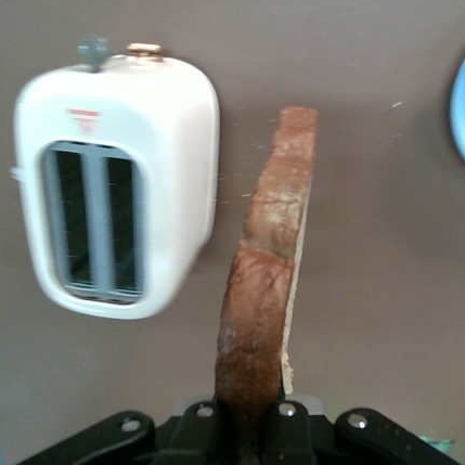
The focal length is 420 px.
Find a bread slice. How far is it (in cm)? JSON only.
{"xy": [253, 367], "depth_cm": 11.7}
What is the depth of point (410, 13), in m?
0.415
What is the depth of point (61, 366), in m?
0.639
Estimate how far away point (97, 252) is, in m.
0.362
